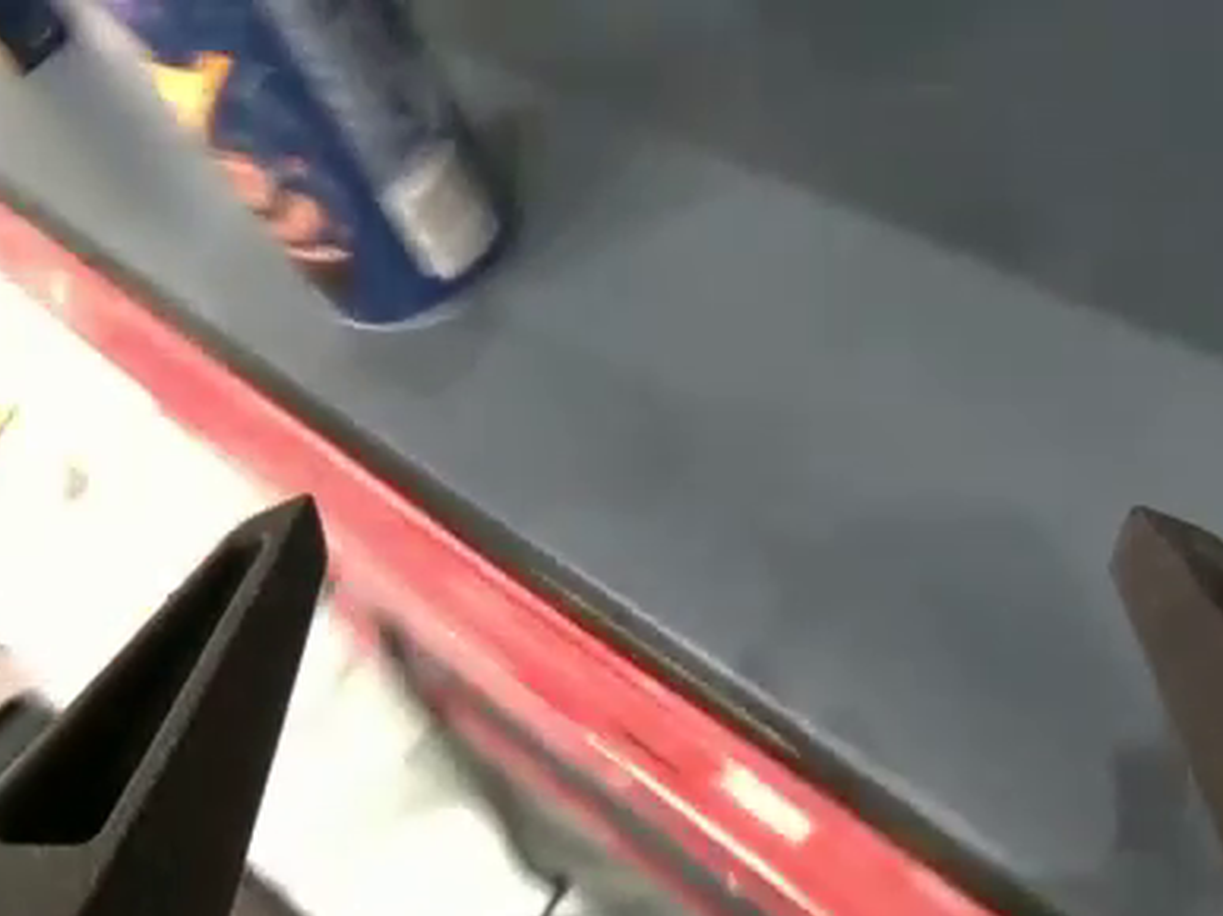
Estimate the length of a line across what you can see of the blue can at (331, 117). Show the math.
Actual size ≈ 6.1 cm
Edge pixels: (231, 180), (427, 58)
Size in the image = √((427 - 231)² + (180 - 58)²) = 231 px
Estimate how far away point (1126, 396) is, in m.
0.268
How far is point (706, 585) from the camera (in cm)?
27.3
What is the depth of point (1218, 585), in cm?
10.3
